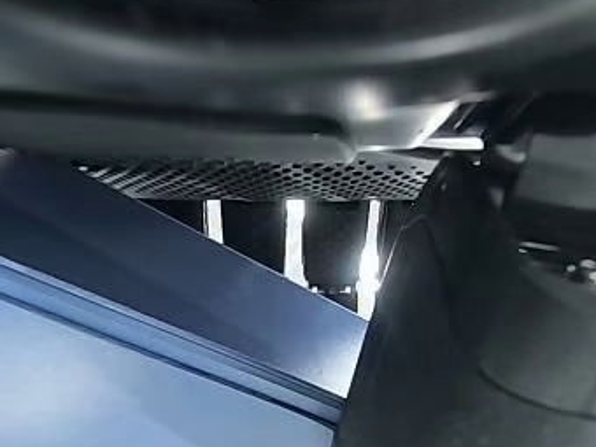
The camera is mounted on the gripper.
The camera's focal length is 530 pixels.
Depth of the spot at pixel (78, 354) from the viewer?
78 mm

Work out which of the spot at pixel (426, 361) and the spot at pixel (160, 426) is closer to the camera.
The spot at pixel (426, 361)

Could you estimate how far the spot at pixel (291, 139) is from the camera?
65 mm

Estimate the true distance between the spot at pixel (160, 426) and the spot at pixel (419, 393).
46 mm

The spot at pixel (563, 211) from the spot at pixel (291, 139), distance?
32 mm

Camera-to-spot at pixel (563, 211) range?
59 mm

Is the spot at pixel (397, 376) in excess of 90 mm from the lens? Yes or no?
No

